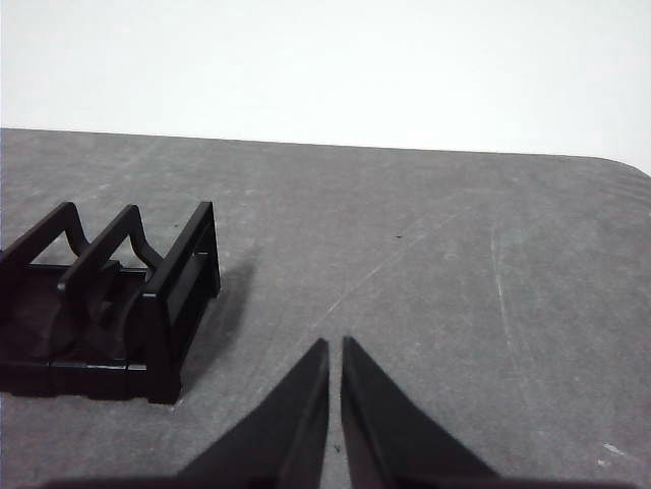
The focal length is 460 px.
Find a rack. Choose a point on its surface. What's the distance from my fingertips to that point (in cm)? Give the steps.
Where the fingertips would meet: pixel (337, 353), depth ≈ 12.3 cm
Rack: pixel (154, 307), depth ≈ 23.3 cm
Forward = object depth - fingertip depth = 23.3 - 12.3 = 11.0 cm
Right of the fingertips ≈ -9.2 cm
Down from the fingertips ≈ 0.3 cm
Total distance = sqrt(forward^2 + right^2 + down^2) = sqrt(11.0^2 + (-9.2)^2 + 0.3^2) = 14.3 cm
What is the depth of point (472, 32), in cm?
61.7
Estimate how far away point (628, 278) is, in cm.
40.7
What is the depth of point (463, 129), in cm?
68.2
